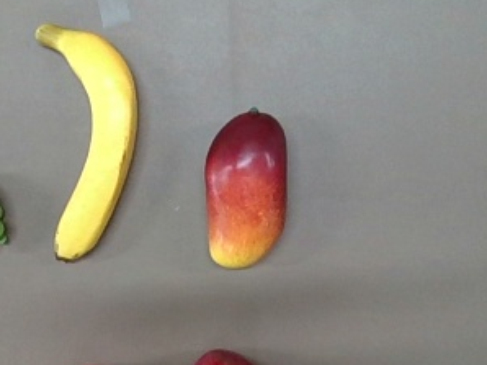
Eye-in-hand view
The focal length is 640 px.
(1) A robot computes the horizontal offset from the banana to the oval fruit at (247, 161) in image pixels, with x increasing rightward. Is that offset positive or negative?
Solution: Positive
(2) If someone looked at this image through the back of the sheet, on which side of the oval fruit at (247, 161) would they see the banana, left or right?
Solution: Right
